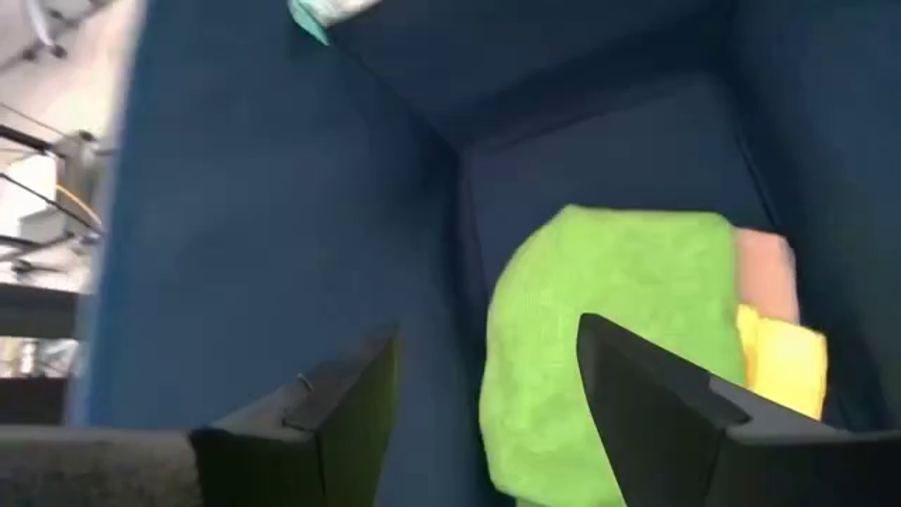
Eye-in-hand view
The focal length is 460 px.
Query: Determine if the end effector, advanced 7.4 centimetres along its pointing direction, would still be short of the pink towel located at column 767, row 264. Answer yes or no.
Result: Yes
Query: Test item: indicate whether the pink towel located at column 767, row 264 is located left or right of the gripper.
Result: Right
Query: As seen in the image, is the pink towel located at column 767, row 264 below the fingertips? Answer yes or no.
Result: No
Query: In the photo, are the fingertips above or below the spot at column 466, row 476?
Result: Above
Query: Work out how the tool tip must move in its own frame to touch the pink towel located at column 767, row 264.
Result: Right by 17.2 centimetres, down by 3.8 centimetres, forward by 15.1 centimetres
